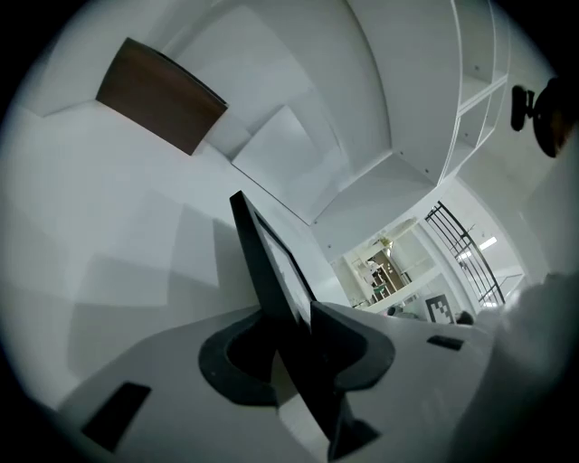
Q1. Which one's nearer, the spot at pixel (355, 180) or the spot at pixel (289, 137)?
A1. the spot at pixel (289, 137)

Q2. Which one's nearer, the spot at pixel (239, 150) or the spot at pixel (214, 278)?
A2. the spot at pixel (214, 278)

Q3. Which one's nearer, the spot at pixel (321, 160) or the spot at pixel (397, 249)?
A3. the spot at pixel (321, 160)

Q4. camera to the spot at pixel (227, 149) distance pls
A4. 11.3 in

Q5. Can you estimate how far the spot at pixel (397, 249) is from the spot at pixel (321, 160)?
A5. 183.9 in

